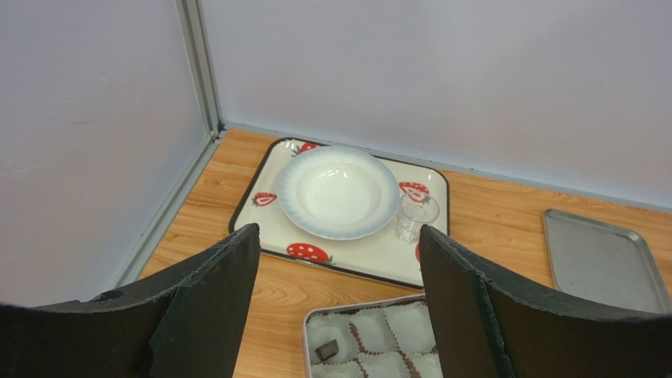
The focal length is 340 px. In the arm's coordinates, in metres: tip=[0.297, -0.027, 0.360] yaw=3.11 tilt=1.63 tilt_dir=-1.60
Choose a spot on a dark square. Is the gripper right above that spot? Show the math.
Dark square: pixel (326, 346)
Where the gripper would land: below the picture
Gap right in the picture: about 0.019 m
Gap up in the picture: about 0.063 m
Picture right, in the arm's axes = (cos(yaw), sin(yaw)) = (cos(3.11), sin(3.11)) = (-1.000, 0.032)
Picture up, in the arm's axes = (-sin(yaw), cos(yaw)) = (-0.032, -1.000)
Move = gap right * picture right + gap up * picture up = 0.019 * (-1.000, 0.032) + 0.063 * (-0.032, -1.000) = (-0.021, -0.062) m
Goal = tip + move = (0.297, -0.027) + (-0.021, -0.062) = (0.276, -0.089) m
Distance to move = sqrt((-0.021)^2 + (-0.062)^2) = 0.065 m
Lined up (within 0.02 m)? 0.065 >= 0.02, so no
